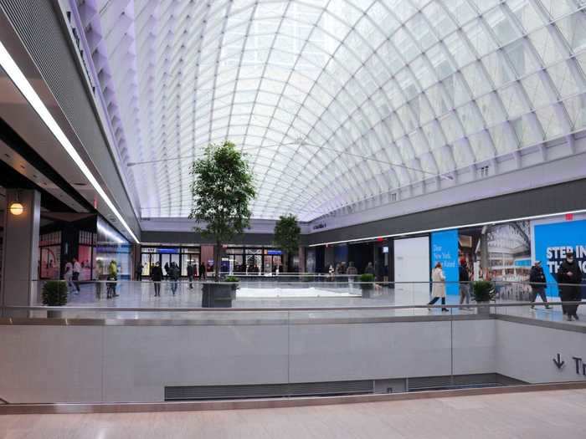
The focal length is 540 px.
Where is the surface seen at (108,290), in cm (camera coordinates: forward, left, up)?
(1720, 592, -228)

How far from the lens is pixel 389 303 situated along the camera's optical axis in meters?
19.4

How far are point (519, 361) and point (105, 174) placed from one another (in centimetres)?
1530

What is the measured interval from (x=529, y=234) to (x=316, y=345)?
2277 cm

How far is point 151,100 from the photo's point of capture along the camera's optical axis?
2794cm

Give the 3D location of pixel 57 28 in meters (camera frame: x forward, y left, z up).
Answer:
(8.90, 3.91, 3.16)

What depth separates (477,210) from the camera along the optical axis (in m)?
31.3

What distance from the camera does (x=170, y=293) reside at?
15789 millimetres

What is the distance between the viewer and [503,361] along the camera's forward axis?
32.5 feet

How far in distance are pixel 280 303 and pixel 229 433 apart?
1635 cm

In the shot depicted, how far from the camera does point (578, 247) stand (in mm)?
24156

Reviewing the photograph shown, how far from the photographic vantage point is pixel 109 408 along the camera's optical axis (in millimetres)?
6324

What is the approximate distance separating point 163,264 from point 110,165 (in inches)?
1984

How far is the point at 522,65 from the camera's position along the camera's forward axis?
88.1 feet

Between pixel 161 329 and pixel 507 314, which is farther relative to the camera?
pixel 507 314

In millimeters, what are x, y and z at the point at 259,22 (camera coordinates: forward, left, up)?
(34875, 2203, 12837)

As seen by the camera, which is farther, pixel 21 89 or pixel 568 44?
pixel 568 44

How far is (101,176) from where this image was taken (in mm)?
18484

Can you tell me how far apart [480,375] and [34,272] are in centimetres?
1800

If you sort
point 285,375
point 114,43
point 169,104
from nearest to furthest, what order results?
1. point 285,375
2. point 114,43
3. point 169,104

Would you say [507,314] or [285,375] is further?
[507,314]

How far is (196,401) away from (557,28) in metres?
23.9

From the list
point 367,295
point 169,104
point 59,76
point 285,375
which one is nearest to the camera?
point 285,375
